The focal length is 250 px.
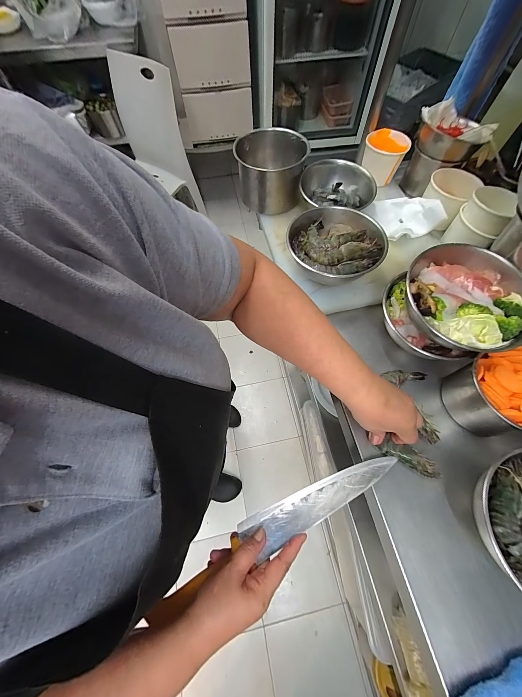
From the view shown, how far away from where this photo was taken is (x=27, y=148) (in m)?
0.109

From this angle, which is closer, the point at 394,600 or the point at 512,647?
the point at 512,647

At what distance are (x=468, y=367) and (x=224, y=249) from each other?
15.77 inches

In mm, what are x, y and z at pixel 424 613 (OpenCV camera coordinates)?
(196, 317, 303)

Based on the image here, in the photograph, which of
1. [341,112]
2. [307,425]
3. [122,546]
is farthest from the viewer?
[341,112]

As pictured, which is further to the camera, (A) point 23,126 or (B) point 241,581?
(B) point 241,581

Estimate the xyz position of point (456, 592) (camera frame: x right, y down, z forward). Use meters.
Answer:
(0.244, 0.303, 0.315)

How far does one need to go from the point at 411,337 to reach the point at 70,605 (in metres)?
0.467

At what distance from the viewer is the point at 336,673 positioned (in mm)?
895

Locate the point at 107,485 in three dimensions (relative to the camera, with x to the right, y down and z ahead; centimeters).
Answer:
(-9.6, 8.5, 15.8)

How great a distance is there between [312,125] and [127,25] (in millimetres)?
976

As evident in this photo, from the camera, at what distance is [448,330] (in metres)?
0.327

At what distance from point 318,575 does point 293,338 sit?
1143mm

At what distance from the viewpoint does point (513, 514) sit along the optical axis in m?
0.295

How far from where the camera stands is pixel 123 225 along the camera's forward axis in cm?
14.1

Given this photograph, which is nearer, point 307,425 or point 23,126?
point 23,126

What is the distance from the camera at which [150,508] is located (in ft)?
0.655

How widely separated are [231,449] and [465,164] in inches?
48.91

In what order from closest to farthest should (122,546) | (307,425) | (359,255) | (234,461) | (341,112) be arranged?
(122,546) → (359,255) → (307,425) → (234,461) → (341,112)

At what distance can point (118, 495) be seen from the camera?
0.161 m

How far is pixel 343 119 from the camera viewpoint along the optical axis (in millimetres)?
1458

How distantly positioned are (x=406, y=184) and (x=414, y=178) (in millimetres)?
26

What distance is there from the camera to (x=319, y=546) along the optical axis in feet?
3.401
